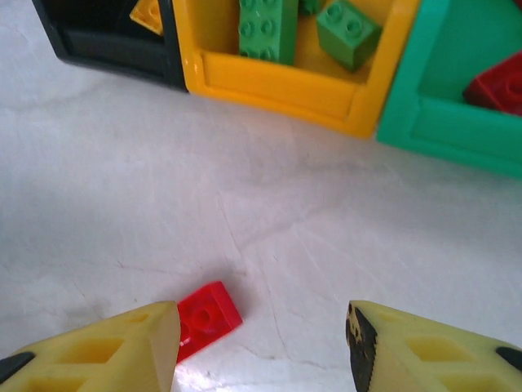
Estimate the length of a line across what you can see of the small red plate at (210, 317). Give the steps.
Physical span: about 3.1 cm
Edges: (184, 298), (212, 342)
Span in pixels = sqrt((212 - 184)^2 + (342 - 298)^2) = 52 px
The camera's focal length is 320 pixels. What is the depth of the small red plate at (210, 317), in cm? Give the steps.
Distance = focal length * physical span / span in pixels = 320 * 3.1 / 52 = 19.1 cm
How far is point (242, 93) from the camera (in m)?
0.193
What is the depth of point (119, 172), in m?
0.251
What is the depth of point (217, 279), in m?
0.217
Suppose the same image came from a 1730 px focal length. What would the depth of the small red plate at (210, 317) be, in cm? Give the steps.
Distance = focal length * physical span / span in pixels = 1730 * 3.1 / 52 = 103.1 cm
